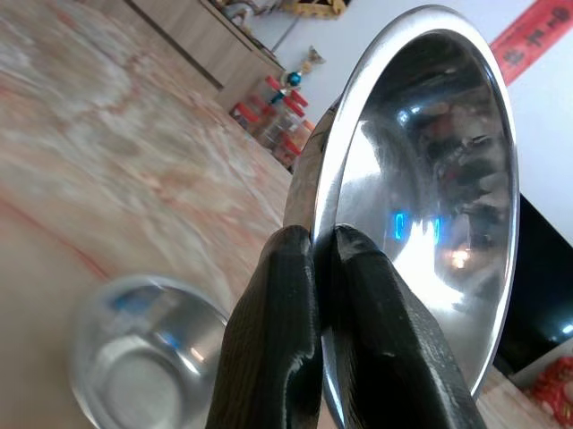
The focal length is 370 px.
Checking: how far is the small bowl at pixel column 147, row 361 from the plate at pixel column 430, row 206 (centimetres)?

About 19.2 cm

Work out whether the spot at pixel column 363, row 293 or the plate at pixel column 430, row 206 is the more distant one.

The plate at pixel column 430, row 206

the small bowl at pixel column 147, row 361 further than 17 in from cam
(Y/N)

N

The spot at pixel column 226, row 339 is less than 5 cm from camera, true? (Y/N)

N

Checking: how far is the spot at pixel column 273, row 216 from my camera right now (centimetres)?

About 63.7 cm

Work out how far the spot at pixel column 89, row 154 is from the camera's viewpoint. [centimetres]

About 36.7 cm

